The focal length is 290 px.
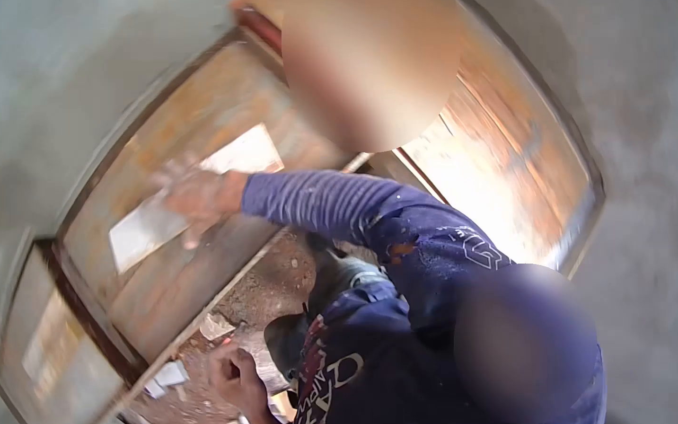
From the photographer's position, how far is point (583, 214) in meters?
0.62

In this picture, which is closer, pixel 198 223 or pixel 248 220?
pixel 198 223

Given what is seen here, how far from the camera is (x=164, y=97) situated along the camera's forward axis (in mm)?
584

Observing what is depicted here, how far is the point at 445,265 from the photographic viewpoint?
0.23 meters

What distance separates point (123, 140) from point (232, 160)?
1.184 ft

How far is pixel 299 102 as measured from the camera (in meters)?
0.62

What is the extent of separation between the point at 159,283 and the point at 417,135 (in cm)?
68.4

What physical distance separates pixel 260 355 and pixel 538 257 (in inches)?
52.17

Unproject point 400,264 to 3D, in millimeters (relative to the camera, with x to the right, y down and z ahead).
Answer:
(57, 49, 262)

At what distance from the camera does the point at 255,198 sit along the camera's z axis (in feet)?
1.19

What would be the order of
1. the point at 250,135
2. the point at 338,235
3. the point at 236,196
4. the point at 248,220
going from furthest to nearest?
the point at 248,220 → the point at 250,135 → the point at 236,196 → the point at 338,235

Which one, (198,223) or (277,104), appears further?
(277,104)

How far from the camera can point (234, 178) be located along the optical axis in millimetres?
382

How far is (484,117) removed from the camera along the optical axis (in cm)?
58.1

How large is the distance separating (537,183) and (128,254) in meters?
1.01

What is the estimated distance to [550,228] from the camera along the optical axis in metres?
0.61

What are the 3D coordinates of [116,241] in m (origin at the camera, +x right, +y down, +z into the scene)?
(-0.539, 0.077, 0.551)

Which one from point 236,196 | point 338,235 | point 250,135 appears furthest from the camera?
point 250,135

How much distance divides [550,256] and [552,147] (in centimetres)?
29.1

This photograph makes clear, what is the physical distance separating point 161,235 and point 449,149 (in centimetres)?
64.6

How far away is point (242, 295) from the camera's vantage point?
1357mm

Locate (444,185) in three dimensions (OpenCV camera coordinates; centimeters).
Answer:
(21.8, -5.4, 57.0)

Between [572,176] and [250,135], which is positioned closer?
[250,135]
